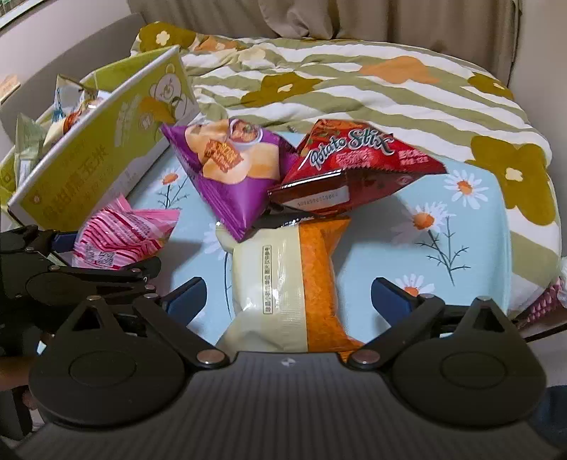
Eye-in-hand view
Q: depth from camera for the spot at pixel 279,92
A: Relative to the camera, the spot at pixel 279,92 sits at a depth of 0.744 m.
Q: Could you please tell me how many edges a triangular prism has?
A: nine
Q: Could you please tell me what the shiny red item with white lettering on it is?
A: a snack packet
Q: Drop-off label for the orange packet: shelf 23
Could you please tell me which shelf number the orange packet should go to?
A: shelf 23
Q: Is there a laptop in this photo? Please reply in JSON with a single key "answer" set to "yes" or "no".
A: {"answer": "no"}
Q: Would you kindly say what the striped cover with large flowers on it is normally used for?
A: keeping warm in bed
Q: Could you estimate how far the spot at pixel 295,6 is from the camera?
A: The distance between the camera and the spot at pixel 295,6 comes out to 0.903 m.
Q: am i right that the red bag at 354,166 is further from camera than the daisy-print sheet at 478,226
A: No
